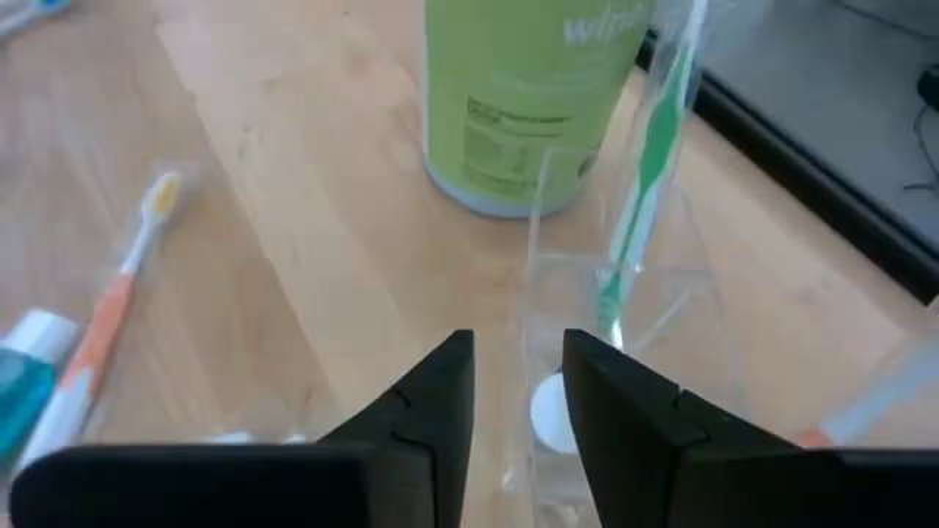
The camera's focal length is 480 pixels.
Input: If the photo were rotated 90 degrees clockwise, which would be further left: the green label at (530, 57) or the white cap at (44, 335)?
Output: the white cap
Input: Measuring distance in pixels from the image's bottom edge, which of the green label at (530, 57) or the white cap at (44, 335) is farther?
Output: the green label
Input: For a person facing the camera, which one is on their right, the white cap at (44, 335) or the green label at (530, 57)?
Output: the white cap
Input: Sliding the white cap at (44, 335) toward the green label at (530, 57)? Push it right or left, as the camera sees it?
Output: right
